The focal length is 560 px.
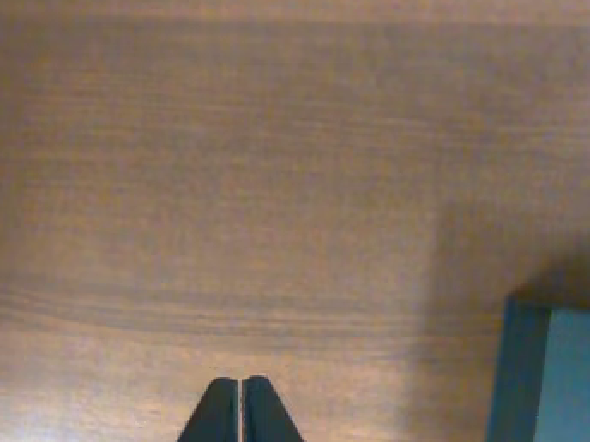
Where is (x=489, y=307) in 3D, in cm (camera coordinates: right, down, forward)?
(15.0, 6.7, 44.8)

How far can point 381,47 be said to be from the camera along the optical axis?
1.536ft

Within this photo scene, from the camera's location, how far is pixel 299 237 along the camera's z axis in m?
0.455

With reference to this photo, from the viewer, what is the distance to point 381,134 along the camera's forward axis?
46.1 centimetres

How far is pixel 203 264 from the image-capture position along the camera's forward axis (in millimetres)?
455

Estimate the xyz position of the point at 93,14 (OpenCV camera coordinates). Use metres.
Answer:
(-0.179, -0.183, 0.475)

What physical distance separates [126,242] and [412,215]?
0.236m

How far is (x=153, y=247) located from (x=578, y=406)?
1.057 ft

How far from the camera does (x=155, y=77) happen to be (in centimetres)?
46.9

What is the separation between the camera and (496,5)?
0.470 metres

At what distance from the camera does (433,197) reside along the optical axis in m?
0.456

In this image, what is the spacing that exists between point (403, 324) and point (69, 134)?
32.1 centimetres

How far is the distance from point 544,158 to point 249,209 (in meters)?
0.238

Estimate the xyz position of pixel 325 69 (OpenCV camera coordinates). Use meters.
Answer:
(0.024, -0.127, 0.467)

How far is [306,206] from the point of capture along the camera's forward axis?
45.7 centimetres

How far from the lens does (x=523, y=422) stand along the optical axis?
381mm

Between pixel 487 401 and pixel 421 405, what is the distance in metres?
0.050

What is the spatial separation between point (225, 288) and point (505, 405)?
22.4cm
